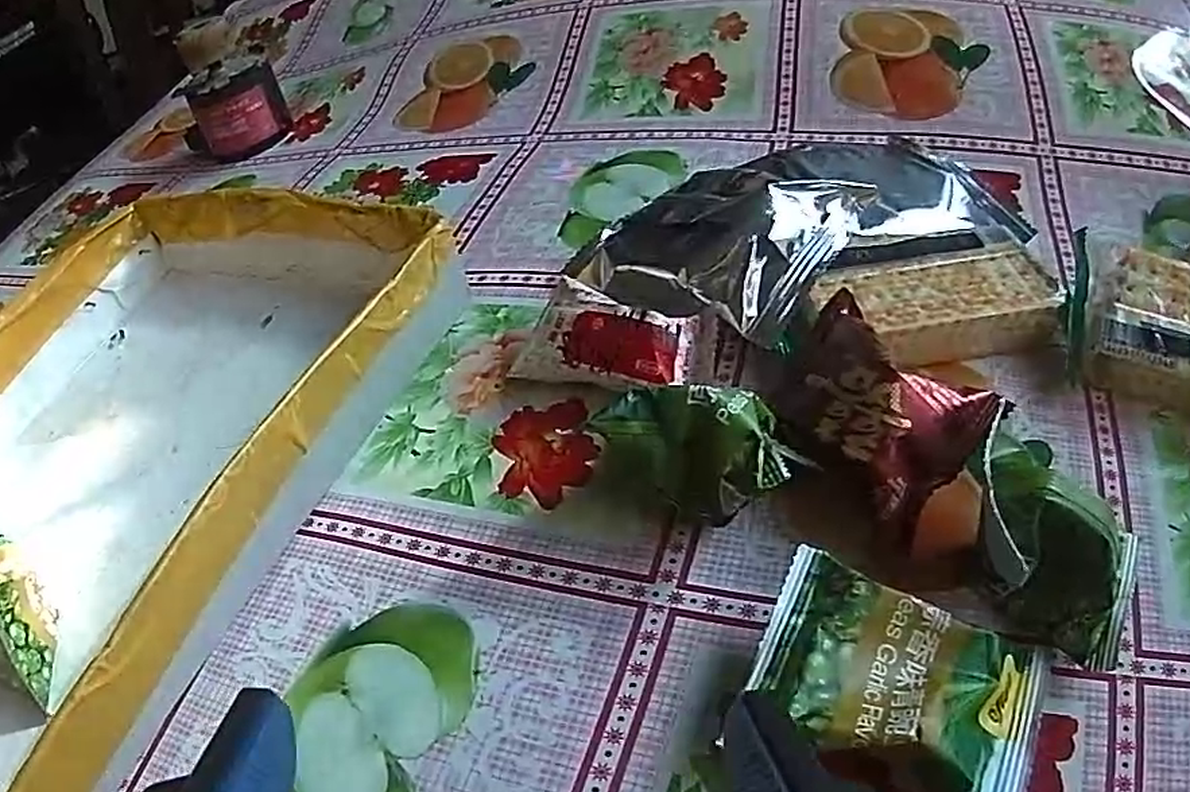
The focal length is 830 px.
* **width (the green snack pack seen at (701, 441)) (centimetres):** 3.8
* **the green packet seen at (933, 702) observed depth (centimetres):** 15.0
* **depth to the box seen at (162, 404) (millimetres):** 311
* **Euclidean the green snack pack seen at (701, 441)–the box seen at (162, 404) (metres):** 0.218
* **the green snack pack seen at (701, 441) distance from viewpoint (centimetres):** 19.7
